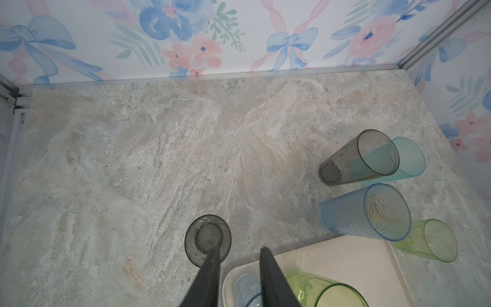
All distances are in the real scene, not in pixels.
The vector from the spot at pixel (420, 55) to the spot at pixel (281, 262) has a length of 81.7 cm.
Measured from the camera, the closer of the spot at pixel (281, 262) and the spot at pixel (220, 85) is the spot at pixel (281, 262).
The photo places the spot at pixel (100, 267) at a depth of 30.2 cm.
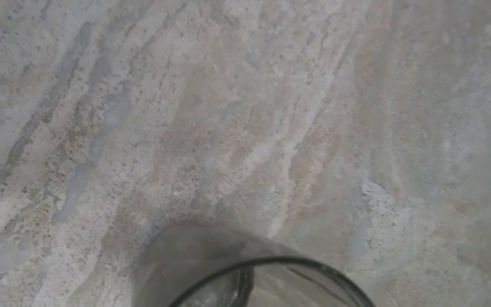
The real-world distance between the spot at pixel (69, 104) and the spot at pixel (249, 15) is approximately 8.8 cm.
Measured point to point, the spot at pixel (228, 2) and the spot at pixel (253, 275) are 12.0 cm apart.
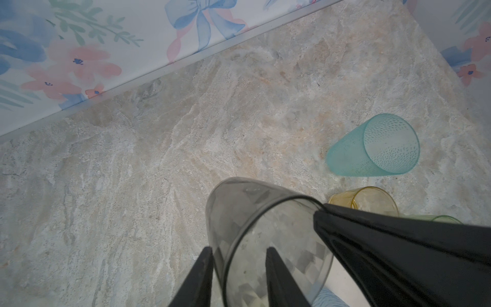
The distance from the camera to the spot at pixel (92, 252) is 29.3 cm.
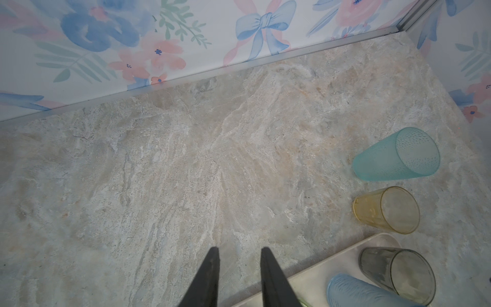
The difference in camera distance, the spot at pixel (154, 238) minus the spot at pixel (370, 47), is -19.1 cm.
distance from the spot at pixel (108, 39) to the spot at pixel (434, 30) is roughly 85.9 cm
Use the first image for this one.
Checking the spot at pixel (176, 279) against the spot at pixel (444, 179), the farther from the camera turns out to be the spot at pixel (444, 179).
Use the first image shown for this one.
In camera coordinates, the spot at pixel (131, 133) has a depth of 39.0 cm.
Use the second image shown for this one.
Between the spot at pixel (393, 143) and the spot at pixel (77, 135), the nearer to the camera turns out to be the spot at pixel (77, 135).
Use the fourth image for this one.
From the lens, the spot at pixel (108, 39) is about 30.2 cm away.
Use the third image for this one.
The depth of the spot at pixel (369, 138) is 23.4 cm.
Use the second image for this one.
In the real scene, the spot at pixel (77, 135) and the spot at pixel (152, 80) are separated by 4.0 cm, point to point.
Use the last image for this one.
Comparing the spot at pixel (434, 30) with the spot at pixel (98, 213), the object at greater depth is the spot at pixel (434, 30).
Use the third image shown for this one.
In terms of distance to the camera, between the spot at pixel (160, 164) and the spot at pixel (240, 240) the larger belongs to the spot at pixel (160, 164).
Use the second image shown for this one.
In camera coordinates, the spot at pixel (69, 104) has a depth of 13.4 cm.
